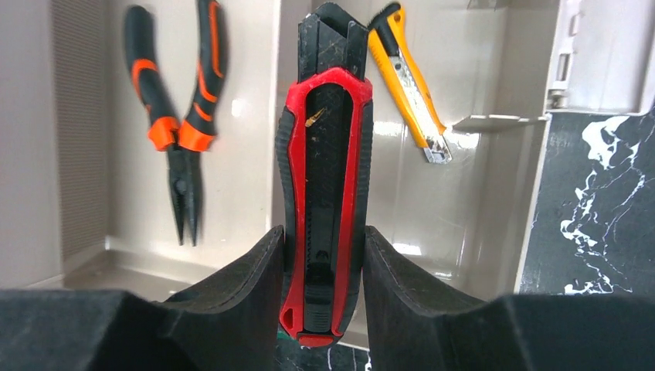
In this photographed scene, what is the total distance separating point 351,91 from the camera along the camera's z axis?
10.4 cm

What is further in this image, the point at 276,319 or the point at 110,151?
the point at 110,151

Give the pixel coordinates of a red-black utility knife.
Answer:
(324, 139)

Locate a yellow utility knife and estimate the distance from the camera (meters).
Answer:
(409, 81), 0.289 meters

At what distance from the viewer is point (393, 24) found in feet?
0.93

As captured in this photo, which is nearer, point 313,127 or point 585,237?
point 313,127

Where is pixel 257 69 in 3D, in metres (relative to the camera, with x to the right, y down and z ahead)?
(-0.044, -0.075, 0.210)

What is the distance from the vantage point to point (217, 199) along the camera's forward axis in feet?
0.76

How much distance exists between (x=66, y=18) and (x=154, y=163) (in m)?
0.10

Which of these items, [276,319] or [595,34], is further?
[595,34]

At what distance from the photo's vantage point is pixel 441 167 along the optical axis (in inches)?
12.12

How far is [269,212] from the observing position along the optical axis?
180 mm

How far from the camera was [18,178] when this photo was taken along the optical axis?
166 millimetres

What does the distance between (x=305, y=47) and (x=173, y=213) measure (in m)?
0.19

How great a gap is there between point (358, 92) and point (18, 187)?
18.0cm

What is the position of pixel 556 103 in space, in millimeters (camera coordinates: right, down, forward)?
(129, -48, 187)

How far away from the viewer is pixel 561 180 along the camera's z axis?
281 mm

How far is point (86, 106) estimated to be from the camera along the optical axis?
0.22 metres

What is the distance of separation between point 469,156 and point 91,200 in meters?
0.31
